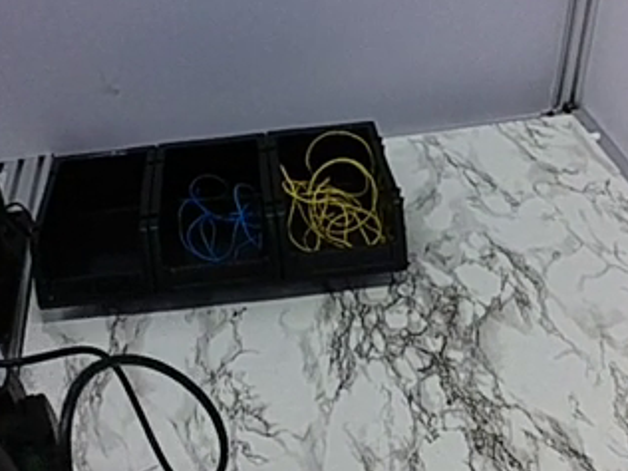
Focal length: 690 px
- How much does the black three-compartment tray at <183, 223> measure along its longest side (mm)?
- I'd guess 364 mm.
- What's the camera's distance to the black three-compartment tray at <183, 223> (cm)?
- About 69.5 cm from the camera.
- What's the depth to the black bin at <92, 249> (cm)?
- The depth is 70.7 cm.
